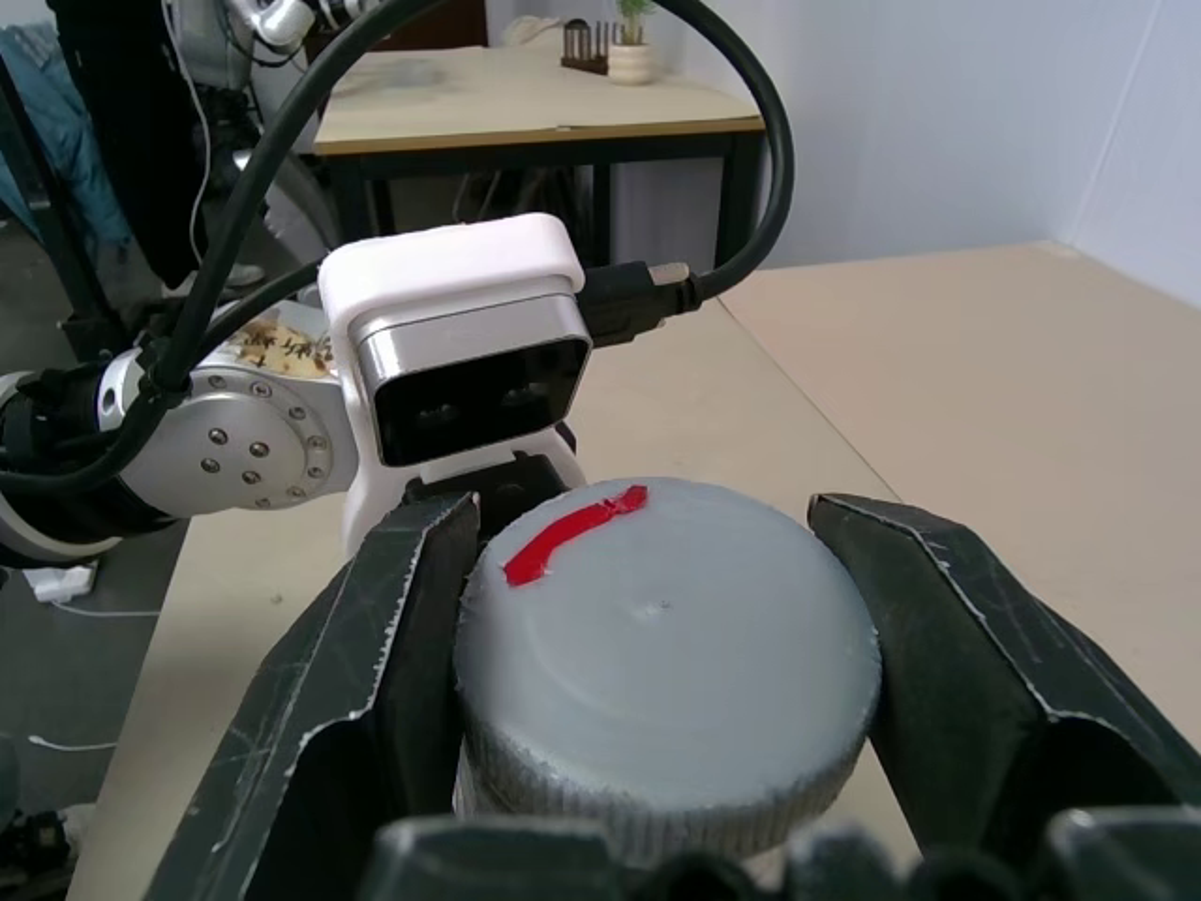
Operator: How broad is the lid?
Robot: About 45 mm
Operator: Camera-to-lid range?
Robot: About 76 mm
